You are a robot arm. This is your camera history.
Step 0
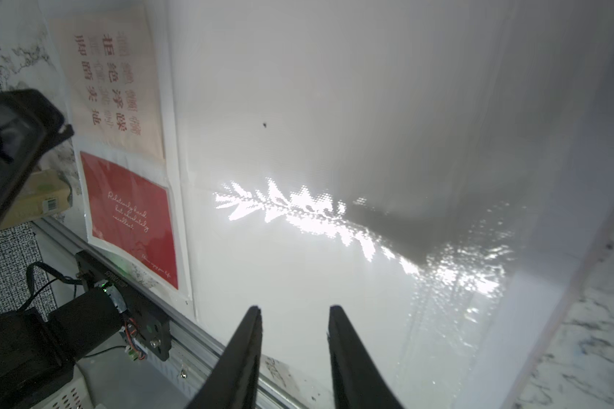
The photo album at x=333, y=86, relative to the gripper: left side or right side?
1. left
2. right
2.

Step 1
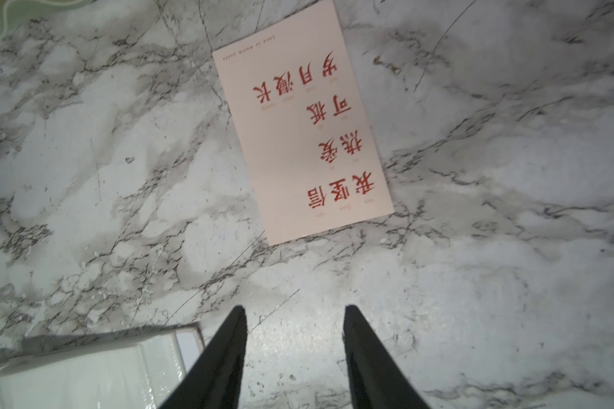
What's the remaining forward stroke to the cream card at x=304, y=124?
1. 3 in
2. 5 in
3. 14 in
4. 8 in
2.

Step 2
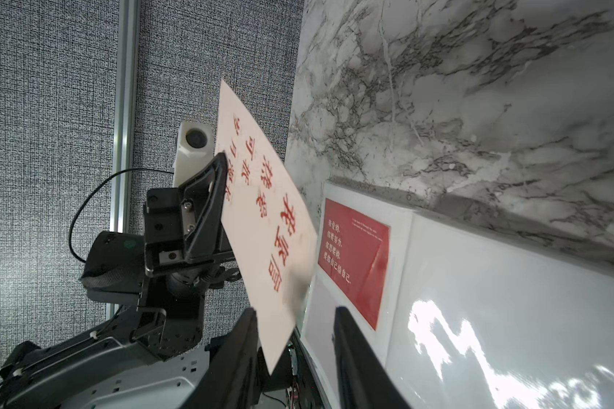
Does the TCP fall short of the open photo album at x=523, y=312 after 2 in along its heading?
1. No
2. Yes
1.

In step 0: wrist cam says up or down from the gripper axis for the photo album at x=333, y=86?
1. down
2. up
2.

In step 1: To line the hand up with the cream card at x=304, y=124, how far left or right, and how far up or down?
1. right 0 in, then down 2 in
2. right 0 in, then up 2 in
2.

